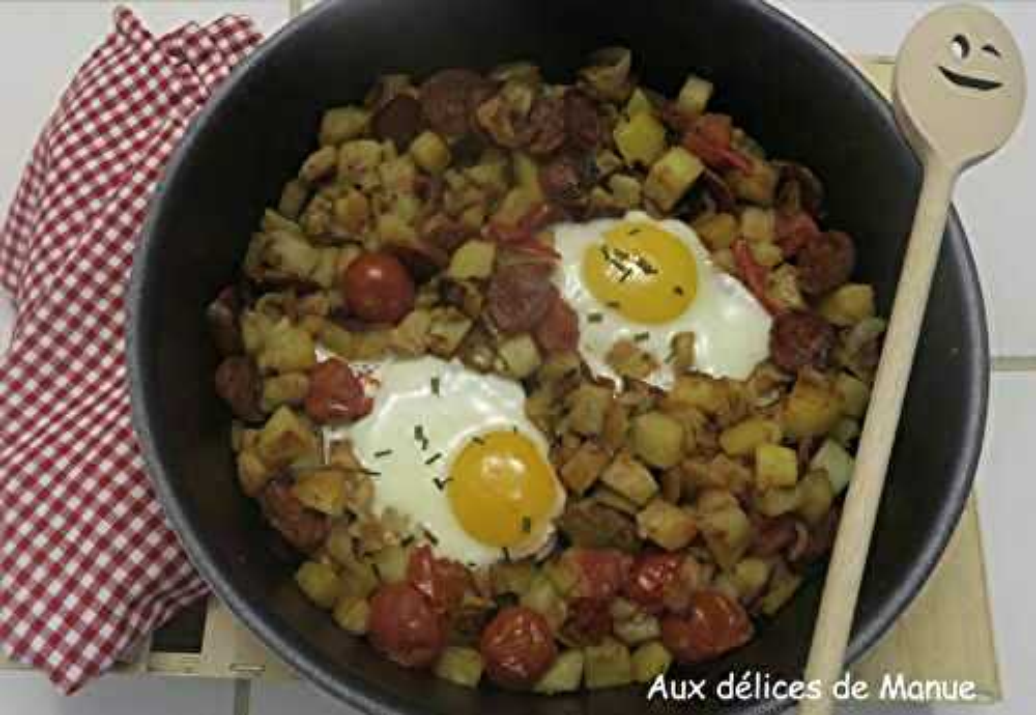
Depth to the fried egg located at column 458, row 461, please. 70.4 centimeters
Depth to the egg yolk located at column 641, row 272, please. 72.1 centimeters
Depth to the chorizo slice located at column 800, row 340, please. 71.5 centimeters
Depth to the diced potato located at column 726, row 531, please. 68.3 centimeters
Depth to the cherry tomato located at column 707, row 628, please. 67.8 centimeters
Depth to the potato cube located at column 672, row 177, please. 73.1 centimeters
What's the distance from my viewpoint to the spot at pixel column 709, row 251? 74.1 centimeters
